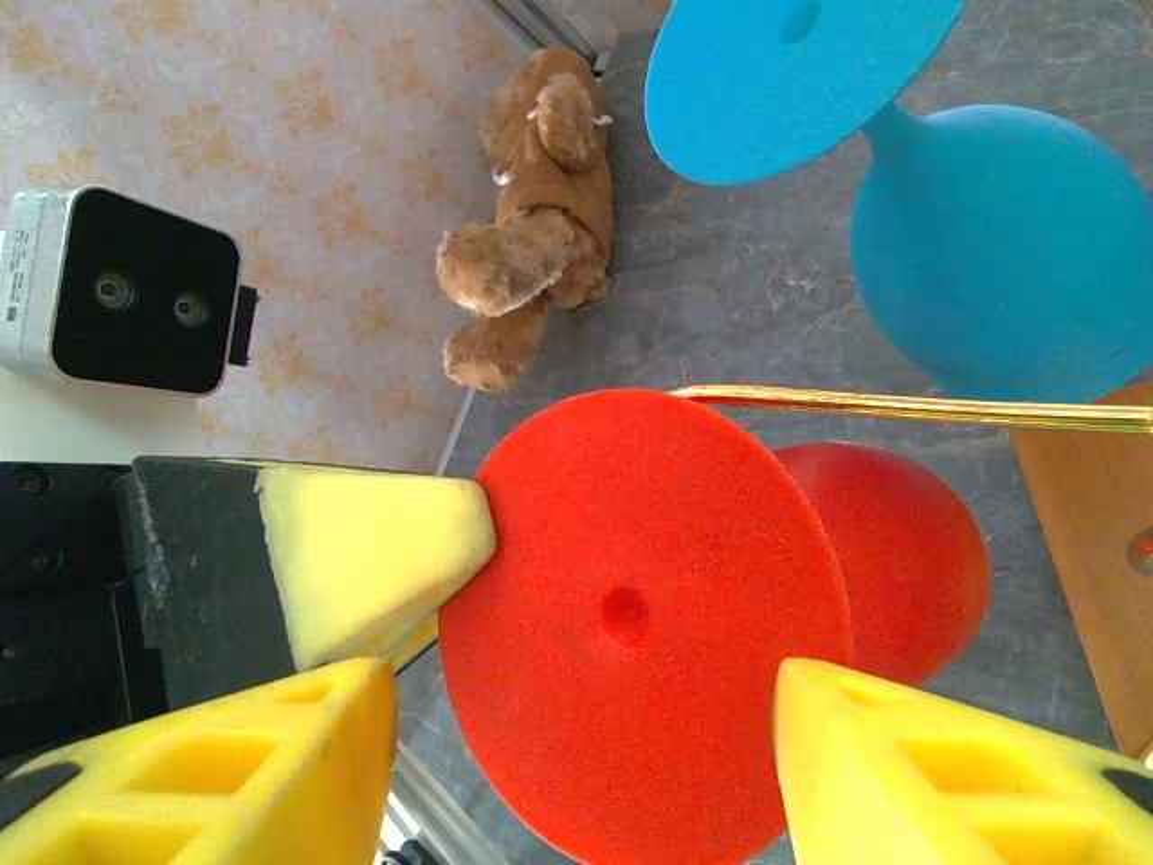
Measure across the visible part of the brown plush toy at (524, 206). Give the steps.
Actual size ≈ 26.4 cm
Opposite edges: (524, 67), (524, 373)
Apparent size = 373 − 67 = 306 px
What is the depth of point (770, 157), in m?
0.134
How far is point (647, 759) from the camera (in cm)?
10.6
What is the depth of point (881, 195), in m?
0.182
